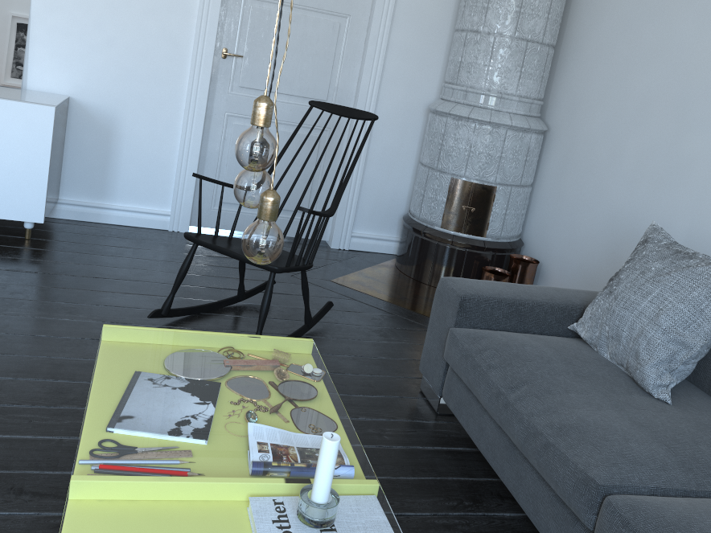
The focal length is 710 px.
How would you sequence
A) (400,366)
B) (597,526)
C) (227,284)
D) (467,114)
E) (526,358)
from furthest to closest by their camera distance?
(467,114)
(227,284)
(400,366)
(526,358)
(597,526)

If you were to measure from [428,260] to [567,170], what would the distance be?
3.14 ft

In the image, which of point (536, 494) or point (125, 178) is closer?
point (536, 494)

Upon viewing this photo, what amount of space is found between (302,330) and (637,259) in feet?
4.68

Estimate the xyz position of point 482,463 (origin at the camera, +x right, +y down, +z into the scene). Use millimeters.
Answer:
(423, 655, 2459)

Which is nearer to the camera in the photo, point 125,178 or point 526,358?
point 526,358

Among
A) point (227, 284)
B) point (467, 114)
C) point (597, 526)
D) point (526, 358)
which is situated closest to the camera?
point (597, 526)

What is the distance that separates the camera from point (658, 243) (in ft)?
8.30

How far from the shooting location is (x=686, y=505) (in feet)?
5.62

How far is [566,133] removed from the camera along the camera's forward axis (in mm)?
4057

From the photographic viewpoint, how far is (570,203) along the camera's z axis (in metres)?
3.97

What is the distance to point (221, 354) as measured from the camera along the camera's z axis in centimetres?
1029

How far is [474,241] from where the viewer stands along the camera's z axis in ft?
13.6

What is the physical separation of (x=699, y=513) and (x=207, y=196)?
3.39 metres

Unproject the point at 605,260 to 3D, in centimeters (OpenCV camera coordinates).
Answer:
(127, -3, 365)

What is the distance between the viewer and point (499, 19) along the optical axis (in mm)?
3873

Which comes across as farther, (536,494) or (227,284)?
(227,284)

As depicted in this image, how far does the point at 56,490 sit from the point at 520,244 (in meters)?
3.11

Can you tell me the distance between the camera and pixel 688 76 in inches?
124

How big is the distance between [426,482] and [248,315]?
1.32 m

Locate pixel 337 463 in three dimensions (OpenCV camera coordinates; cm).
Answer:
(-28, 296, 1109)

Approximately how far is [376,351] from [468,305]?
714 mm

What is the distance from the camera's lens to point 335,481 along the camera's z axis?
1102cm
